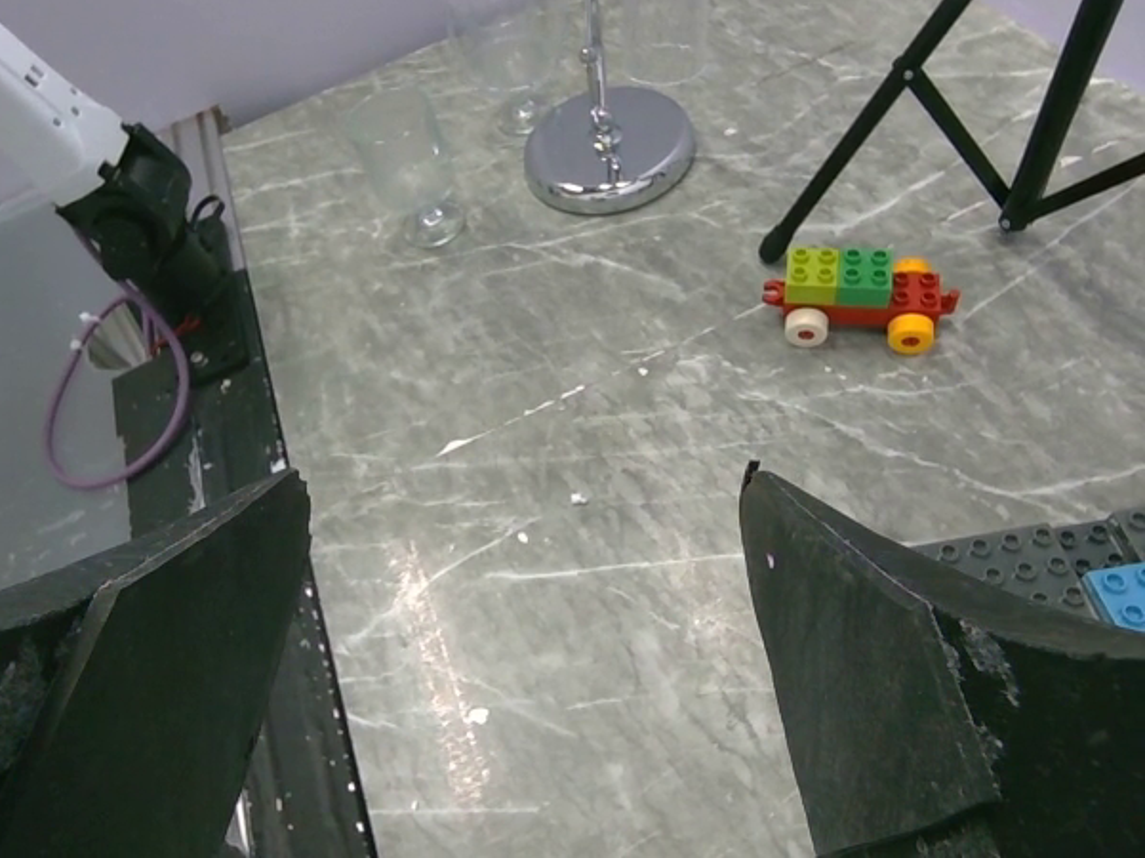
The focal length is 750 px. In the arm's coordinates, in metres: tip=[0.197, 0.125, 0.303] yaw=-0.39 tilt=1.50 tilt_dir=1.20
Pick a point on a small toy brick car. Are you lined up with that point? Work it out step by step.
Small toy brick car: at (833, 286)
Spot straight below the gripper: (647, 758)
Gap right in the image ≈ 0.138 m
Gap up in the image ≈ 0.260 m
Image right, in the arm's axes = (cos(yaw), sin(yaw)) = (cos(-0.39), sin(-0.39)) = (0.925, -0.380)
Image up, in the arm's axes = (-sin(yaw), cos(yaw)) = (0.380, 0.925)
Move = gap right × image right + gap up × image up = 0.138 × (0.925, -0.380) + 0.260 × (0.380, 0.925) = (0.226, 0.188) m
New position = tip + move = (0.197, 0.125) + (0.226, 0.188) = (0.423, 0.313) m
Distance to move = √(0.226² + 0.188²) = 0.294 m
Lined up (within 0.02 m)? 0.294 ≥ 0.02, so no
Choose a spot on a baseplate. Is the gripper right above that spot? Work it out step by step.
Baseplate: at (1037, 563)
Spot straight below the gripper: (647, 758)
Gap right in the image ≈ 0.208 m
Gap up in the image ≈ 0.083 m
Image right, in the arm's axes = (cos(yaw), sin(yaw)) = (cos(-0.39), sin(-0.39)) = (0.925, -0.380)
Image up, in the arm's axes = (-sin(yaw), cos(yaw)) = (0.380, 0.925)
Move = gap right × image right + gap up × image up = 0.208 × (0.925, -0.380) + 0.083 × (0.380, 0.925) = (0.224, -0.002) m
New position = tip + move = (0.197, 0.125) + (0.224, -0.002) = (0.421, 0.123) m
Distance to move = √(0.224² + (-0.002)²) = 0.224 m
Lined up (within 0.02 m)? 0.224 ≥ 0.02, so no
